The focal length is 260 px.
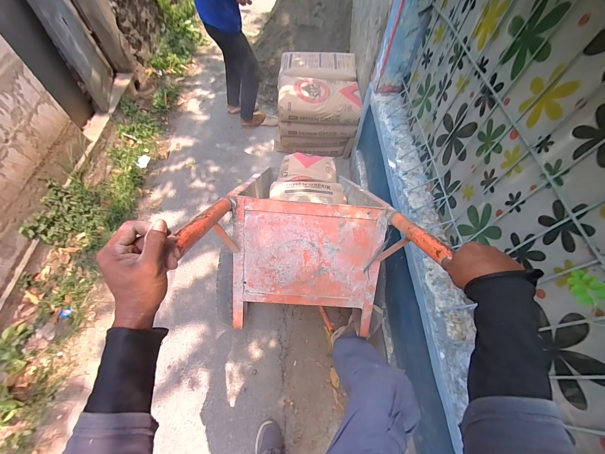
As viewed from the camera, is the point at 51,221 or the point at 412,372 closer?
the point at 412,372

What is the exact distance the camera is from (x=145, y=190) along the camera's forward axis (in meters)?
1.758

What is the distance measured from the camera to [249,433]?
1133 mm

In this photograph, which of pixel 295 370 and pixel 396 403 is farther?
pixel 295 370

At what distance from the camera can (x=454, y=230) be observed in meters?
0.914

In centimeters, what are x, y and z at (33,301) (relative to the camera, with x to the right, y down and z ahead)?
(-143.1, 39.8, 136.0)

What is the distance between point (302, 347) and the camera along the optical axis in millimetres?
1356

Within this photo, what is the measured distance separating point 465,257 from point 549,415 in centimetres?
18.6

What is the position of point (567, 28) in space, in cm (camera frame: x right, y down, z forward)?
(57.6, -43.2, 55.5)

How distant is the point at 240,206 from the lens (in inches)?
28.79

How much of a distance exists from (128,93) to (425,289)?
251.1 centimetres

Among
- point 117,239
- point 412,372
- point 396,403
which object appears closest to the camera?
point 117,239

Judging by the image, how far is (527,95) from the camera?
0.645m

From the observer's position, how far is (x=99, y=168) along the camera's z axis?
1773 millimetres

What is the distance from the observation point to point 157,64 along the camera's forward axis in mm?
2274

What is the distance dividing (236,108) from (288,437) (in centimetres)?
217.7

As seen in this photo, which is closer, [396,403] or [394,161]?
[396,403]

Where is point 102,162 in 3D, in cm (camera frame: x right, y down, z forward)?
(-140.0, -44.8, 178.7)

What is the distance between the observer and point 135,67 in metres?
2.128

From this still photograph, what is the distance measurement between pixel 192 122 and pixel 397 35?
5.361 ft

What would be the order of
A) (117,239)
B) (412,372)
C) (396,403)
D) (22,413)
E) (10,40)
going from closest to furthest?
1. (117,239)
2. (396,403)
3. (412,372)
4. (22,413)
5. (10,40)

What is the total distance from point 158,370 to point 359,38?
2374mm

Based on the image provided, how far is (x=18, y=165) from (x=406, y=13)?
2.002 metres
